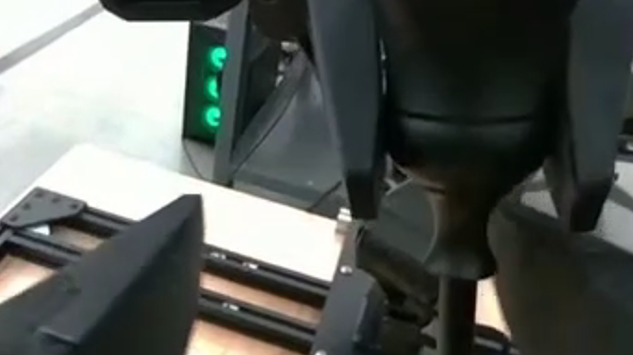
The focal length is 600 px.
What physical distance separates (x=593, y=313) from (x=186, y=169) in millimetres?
2078

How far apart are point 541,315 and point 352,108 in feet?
0.14

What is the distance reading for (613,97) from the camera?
0.08 meters

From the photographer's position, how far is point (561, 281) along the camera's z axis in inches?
3.34

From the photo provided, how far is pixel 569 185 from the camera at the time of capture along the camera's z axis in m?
0.08

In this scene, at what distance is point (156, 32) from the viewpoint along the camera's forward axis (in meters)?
2.92

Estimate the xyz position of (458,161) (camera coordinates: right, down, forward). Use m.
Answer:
(0.019, -0.002, 0.081)

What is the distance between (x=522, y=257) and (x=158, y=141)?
2.20 metres

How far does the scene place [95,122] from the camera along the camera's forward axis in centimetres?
222.9

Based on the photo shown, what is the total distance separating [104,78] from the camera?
2503 millimetres

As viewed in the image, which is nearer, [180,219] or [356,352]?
[180,219]

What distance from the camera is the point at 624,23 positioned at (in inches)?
3.19

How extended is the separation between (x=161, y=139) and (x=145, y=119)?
15.8 centimetres

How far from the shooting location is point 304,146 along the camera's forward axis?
2.09 meters

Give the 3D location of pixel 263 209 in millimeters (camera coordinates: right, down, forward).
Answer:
(-60, 35, 677)

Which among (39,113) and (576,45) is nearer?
(576,45)

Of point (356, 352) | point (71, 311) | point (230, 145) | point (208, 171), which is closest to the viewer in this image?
point (71, 311)

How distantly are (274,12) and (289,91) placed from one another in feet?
6.92

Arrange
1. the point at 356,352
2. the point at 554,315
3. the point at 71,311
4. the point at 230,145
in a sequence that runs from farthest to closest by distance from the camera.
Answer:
the point at 230,145, the point at 356,352, the point at 554,315, the point at 71,311

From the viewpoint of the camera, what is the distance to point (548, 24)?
0.07m

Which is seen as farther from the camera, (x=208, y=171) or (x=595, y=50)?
(x=208, y=171)

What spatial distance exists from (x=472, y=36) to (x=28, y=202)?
0.61 metres

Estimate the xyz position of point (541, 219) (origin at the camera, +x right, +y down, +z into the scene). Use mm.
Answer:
(35, 6, 96)
